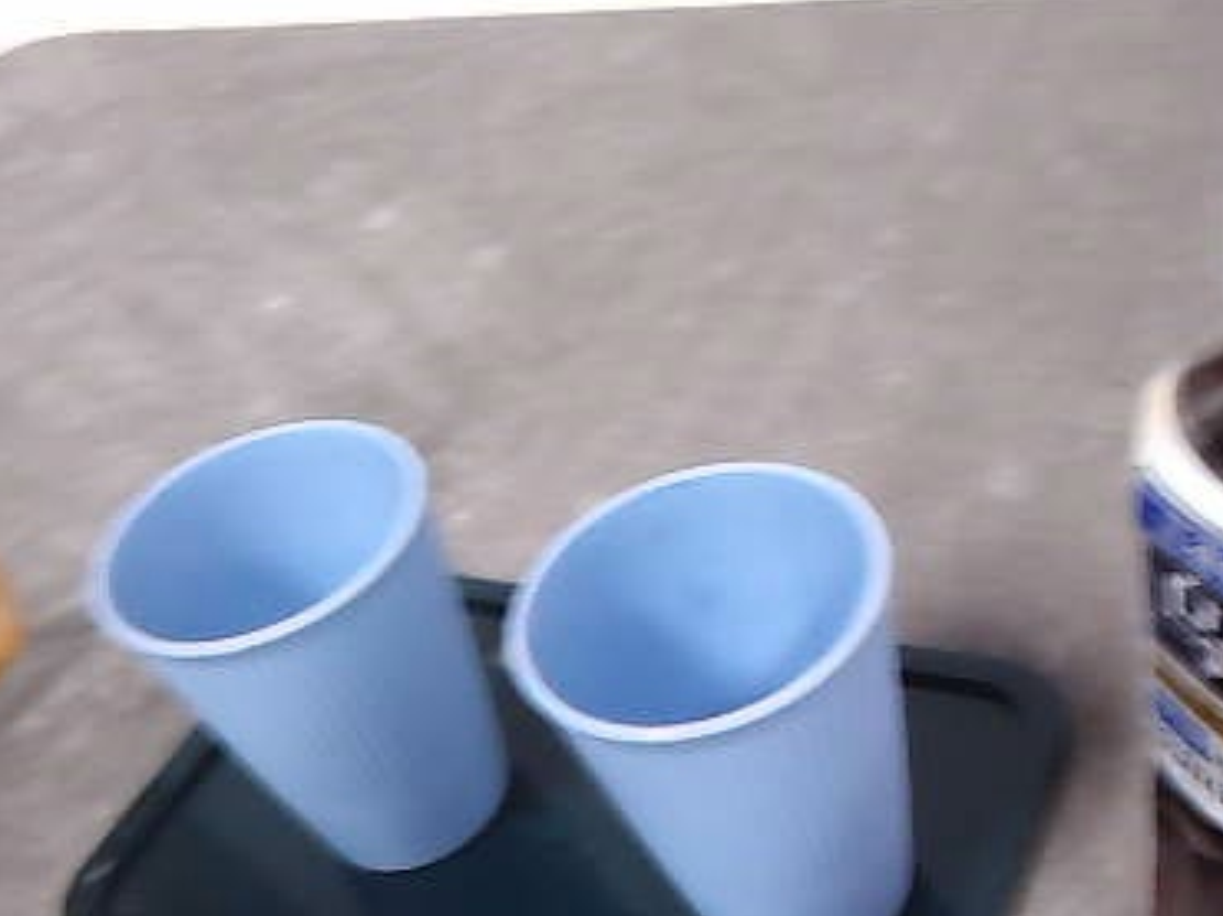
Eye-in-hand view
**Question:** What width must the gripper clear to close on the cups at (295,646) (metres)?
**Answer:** Roughly 0.075 metres.

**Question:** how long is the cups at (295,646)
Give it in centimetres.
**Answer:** Roughly 12.1 centimetres.

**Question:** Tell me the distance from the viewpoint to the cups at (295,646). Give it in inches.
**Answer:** Roughly 13.5 inches.

